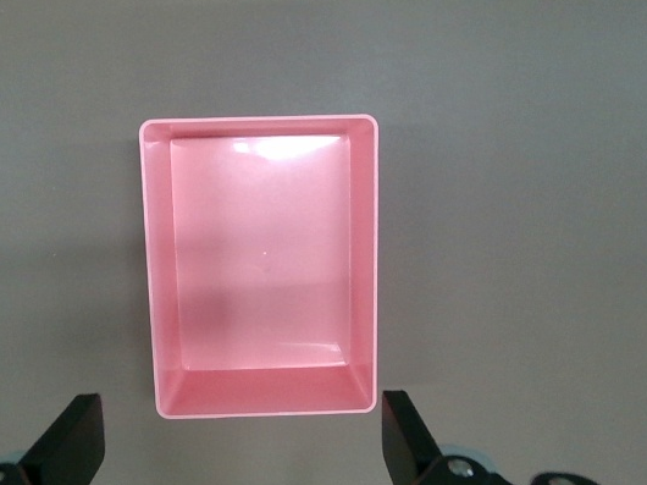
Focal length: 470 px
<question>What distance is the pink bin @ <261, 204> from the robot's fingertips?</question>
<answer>Roughly 42.5 centimeters</answer>
